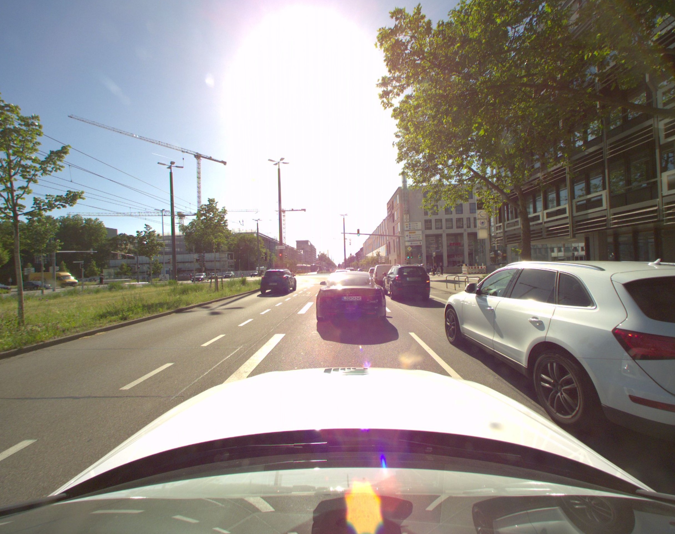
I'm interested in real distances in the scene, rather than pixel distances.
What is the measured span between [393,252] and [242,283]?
61045mm

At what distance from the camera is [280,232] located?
32346mm

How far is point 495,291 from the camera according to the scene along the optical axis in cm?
439

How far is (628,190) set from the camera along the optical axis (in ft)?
50.3

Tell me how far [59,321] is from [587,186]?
27.5 metres

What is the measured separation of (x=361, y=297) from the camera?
701 centimetres

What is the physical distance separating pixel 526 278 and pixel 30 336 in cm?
911

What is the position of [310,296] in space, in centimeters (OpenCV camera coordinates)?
(-152, 162, 1512)

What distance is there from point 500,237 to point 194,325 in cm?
2964

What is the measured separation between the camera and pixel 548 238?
22380mm

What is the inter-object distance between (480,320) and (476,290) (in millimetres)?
542

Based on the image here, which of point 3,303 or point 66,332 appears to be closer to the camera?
point 66,332

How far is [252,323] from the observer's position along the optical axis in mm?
7811

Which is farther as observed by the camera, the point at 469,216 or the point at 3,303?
the point at 469,216

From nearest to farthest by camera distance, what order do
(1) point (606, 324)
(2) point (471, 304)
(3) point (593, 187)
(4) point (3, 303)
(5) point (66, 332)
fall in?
(1) point (606, 324), (2) point (471, 304), (5) point (66, 332), (4) point (3, 303), (3) point (593, 187)

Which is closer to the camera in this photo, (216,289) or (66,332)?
(66,332)

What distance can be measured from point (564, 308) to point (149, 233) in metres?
32.0

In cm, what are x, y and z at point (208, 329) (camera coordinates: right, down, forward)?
(-339, 162, 714)

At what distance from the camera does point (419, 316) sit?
27.8 feet

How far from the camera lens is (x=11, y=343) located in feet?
17.4

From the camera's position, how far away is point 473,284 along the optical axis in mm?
4556

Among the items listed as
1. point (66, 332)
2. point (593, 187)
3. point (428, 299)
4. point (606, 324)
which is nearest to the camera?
point (606, 324)

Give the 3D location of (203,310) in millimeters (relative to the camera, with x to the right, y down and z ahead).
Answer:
(-5192, 1652, 10481)
